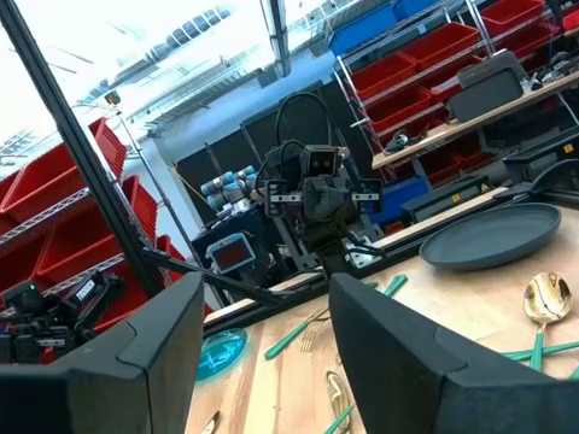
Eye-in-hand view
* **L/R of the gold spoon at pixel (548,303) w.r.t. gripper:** Right
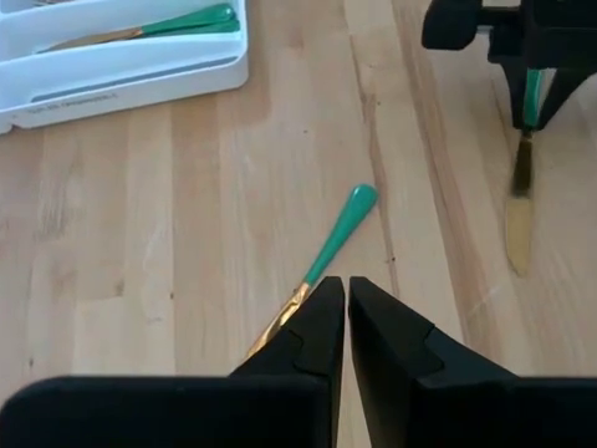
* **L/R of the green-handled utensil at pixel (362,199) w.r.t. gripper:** Right
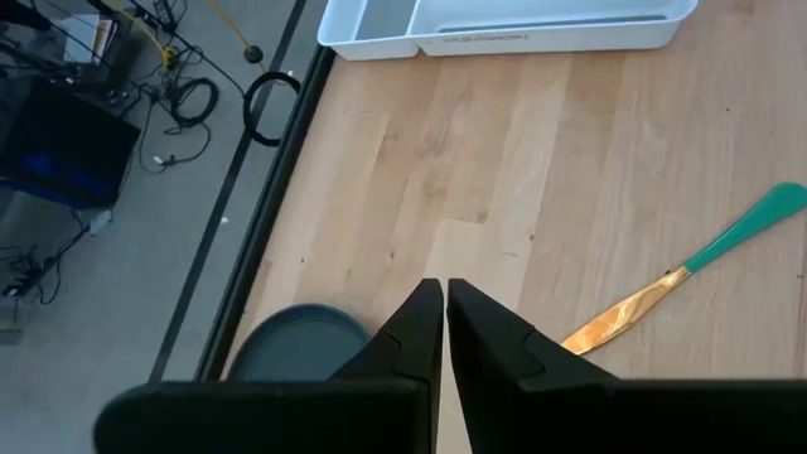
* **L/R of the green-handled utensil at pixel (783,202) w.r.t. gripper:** Right
